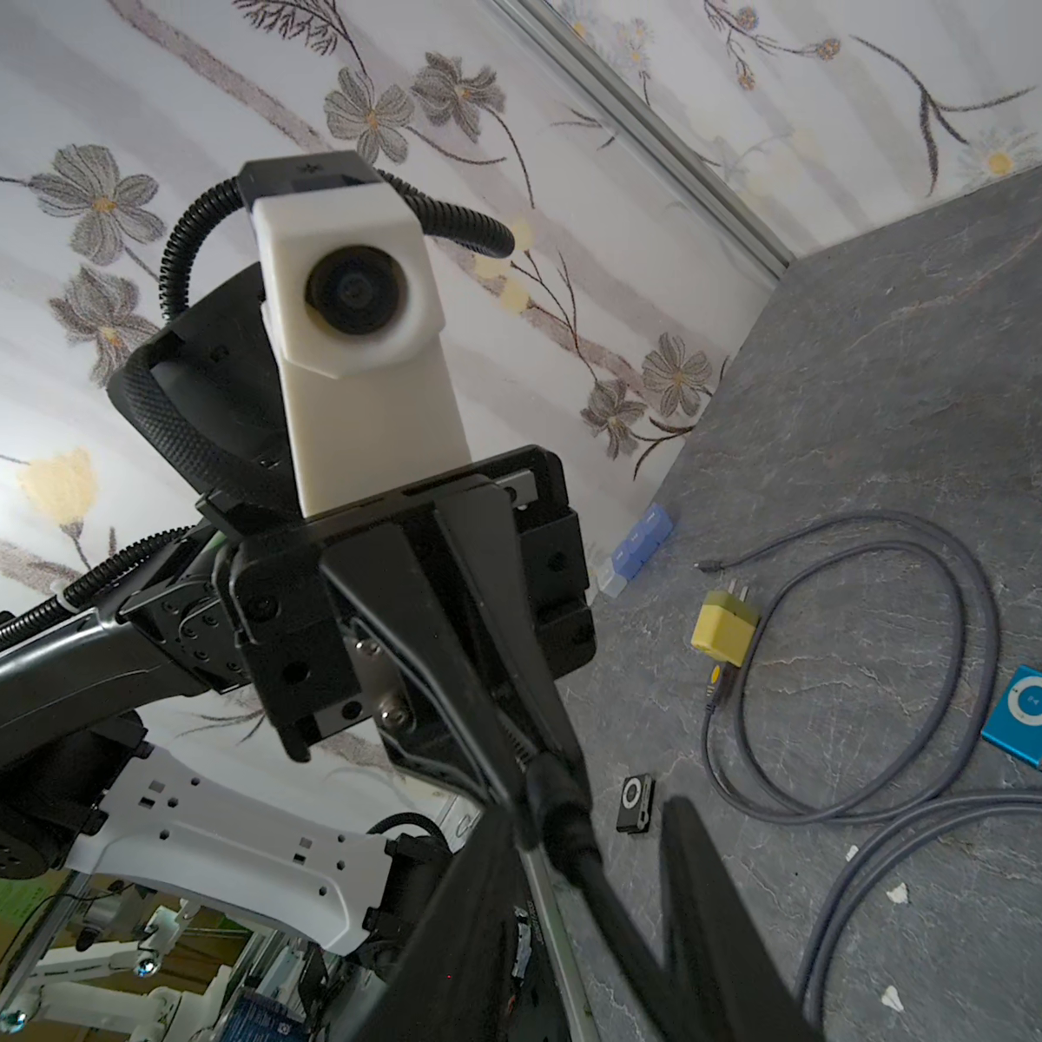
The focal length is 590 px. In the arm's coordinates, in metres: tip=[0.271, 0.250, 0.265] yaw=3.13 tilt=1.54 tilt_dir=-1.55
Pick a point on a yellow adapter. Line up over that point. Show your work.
Yellow adapter: pixel (722, 635)
Going straight down, the gripper lands at: (579, 841)
Offset right in the picture ≈ -0.099 m, ignoring height (the point only appears right of the landing spot because of the viewpoint)
Offset up in the picture ≈ 0.298 m
Picture right, in the arm's axes = (cos(yaw), sin(yaw)) = (cos(3.13), sin(3.13)) = (-1.000, 0.012)
Picture up, in the arm's axes = (-sin(yaw), cos(yaw)) = (-0.012, -1.000)
Move = offset right × picture right + offset up × picture up = -0.099 × (-1.000, 0.012) + 0.298 × (-0.012, -1.000) = (0.095, -0.299) m
Goal = tip + move = (0.271, 0.250) + (0.095, -0.299) = (0.366, -0.049) m
Length of the move = √(0.095² + (-0.299)²) = 0.314 m
Lined up to begin with (within 0.02 m)? 0.314 ≥ 0.02, so no
